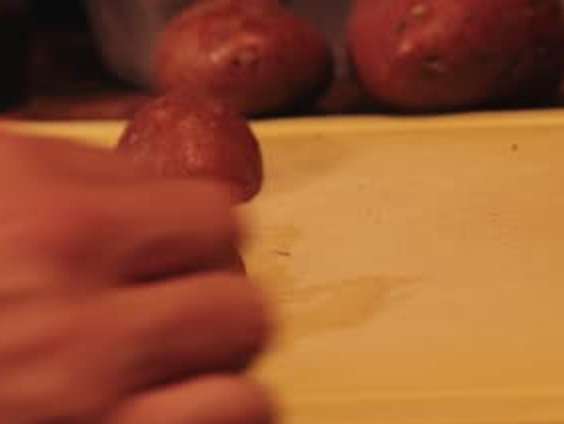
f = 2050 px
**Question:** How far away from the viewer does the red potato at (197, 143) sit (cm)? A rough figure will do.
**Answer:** 80 centimeters

